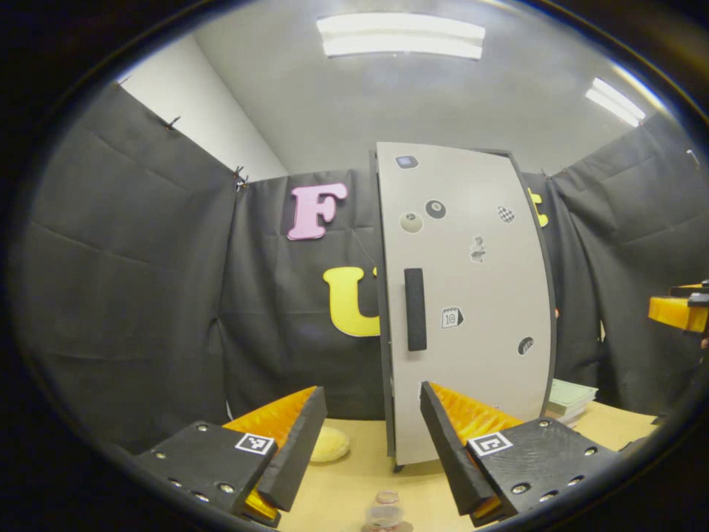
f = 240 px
1. Need depth of point (x=202, y=350) from the camera. Report lengths in m.
0.757 metres from the camera.
2. distance point (x=312, y=143) and point (x=202, y=350)
Report lengths in m.
It's about 2.368 metres.
3. How far away from the viewer does point (x=545, y=202) sit (m)?
0.823 metres or so.
4. Looking at this photo, what's the depth of point (x=360, y=188) (m)?
Maybe 1.148 metres.
5. Point (x=258, y=220) or point (x=312, y=143), farther from camera?
Point (x=312, y=143).
